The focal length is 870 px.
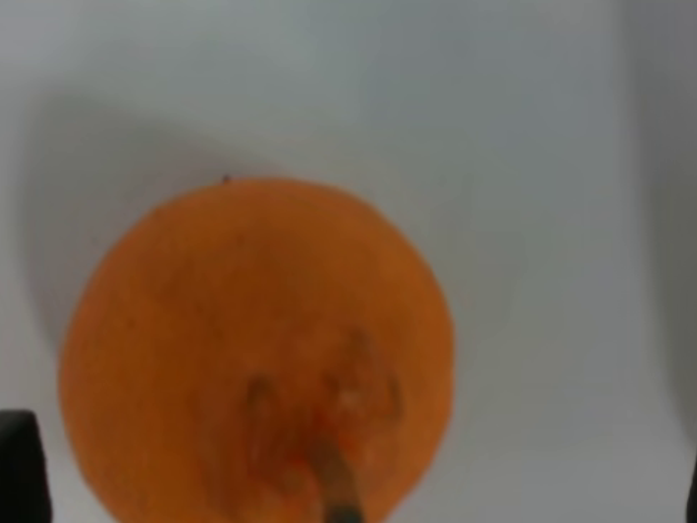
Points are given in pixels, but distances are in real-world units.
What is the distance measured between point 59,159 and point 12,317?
3.8cm

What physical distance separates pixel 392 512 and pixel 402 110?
0.097m

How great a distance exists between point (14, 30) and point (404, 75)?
92mm

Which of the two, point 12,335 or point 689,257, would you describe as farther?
point 689,257

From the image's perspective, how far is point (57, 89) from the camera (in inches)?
7.94

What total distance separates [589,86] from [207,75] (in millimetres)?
96

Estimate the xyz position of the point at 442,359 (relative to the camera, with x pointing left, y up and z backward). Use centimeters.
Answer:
(-2.3, -2.4, -21.2)

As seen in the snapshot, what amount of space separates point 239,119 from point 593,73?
0.297 feet

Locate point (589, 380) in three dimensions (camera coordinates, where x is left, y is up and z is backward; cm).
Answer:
(-6.0, -3.0, -22.0)

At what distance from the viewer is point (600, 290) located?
0.725ft

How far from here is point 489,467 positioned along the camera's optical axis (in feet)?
0.706

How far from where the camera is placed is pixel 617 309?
222 millimetres

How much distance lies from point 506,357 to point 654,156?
64 mm

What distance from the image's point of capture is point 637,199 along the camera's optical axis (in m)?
0.223

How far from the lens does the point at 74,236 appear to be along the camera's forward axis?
20.1cm

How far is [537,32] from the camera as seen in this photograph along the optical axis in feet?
0.722

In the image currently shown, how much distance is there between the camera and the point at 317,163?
0.211 m

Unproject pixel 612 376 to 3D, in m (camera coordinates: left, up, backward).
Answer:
(-0.066, -0.029, -0.221)

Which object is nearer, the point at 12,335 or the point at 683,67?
the point at 12,335

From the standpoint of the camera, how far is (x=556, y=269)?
21.9 cm
